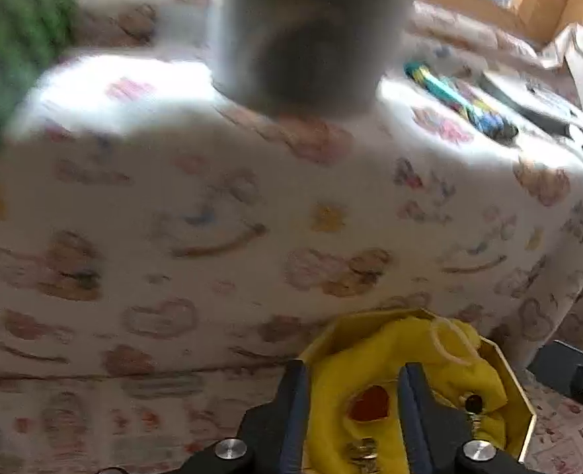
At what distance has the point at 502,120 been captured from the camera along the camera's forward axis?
181 millimetres

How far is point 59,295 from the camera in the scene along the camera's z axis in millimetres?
156

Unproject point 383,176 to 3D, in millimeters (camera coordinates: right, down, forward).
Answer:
(35, -23, 152)

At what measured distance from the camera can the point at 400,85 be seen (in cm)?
20.8

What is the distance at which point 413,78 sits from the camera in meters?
0.224

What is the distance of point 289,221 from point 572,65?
0.283m

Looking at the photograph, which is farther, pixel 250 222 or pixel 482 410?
pixel 482 410

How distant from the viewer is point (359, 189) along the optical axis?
0.504 feet

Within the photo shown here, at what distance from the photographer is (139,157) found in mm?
129

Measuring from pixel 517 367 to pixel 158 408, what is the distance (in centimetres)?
25.4

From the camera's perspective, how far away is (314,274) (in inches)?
7.38

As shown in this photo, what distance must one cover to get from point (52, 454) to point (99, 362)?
0.058 m

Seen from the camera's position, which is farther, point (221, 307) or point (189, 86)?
point (221, 307)

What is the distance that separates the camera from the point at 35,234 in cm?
13.3

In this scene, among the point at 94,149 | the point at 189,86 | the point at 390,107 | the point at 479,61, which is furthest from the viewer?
the point at 479,61

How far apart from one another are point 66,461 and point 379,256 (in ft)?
0.625

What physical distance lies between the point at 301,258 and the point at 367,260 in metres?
0.033

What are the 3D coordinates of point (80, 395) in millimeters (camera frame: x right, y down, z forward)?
(-119, 83, 190)

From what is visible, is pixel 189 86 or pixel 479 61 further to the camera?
pixel 479 61

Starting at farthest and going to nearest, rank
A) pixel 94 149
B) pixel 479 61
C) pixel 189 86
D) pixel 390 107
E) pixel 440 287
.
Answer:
1. pixel 479 61
2. pixel 440 287
3. pixel 390 107
4. pixel 189 86
5. pixel 94 149

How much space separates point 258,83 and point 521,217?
0.145 metres

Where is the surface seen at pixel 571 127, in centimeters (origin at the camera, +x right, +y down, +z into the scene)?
(17.2, -7.3, 20.5)

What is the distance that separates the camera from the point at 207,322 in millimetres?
191
